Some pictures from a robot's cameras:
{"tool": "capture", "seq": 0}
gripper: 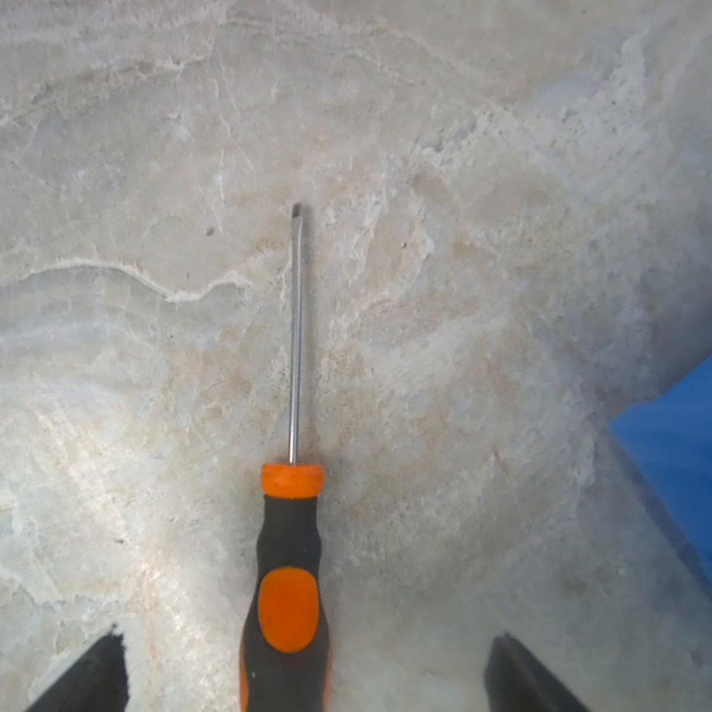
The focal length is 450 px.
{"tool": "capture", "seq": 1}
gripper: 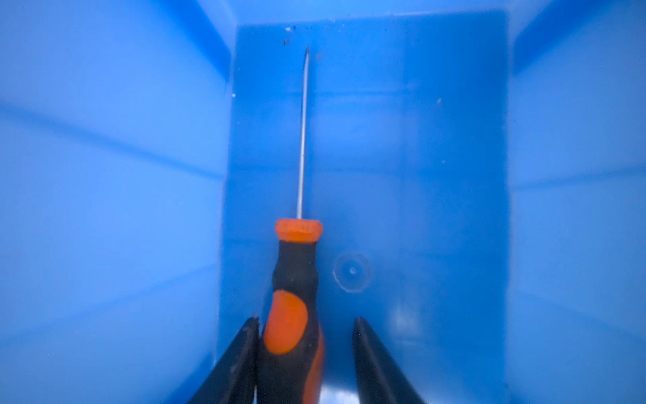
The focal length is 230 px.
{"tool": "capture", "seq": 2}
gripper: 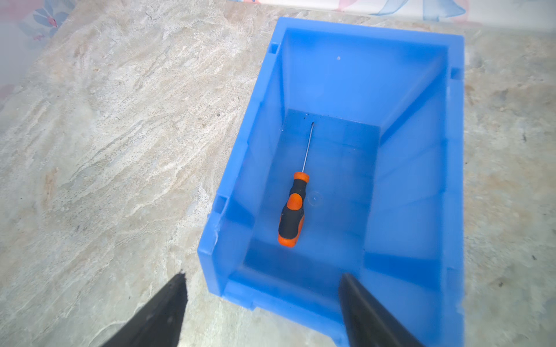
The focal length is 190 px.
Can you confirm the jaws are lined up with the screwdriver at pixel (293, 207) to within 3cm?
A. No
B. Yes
A
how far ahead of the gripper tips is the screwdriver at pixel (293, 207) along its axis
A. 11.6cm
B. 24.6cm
A
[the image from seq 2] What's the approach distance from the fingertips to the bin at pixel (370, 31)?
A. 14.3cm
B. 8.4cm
A
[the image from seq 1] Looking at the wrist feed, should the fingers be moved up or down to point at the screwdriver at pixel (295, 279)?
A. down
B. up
B
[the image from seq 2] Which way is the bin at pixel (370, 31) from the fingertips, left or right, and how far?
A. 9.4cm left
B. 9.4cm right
B
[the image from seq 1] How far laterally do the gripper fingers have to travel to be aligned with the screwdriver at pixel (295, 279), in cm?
0.4cm left
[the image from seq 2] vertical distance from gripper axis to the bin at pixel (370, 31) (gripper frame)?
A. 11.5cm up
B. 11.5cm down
A
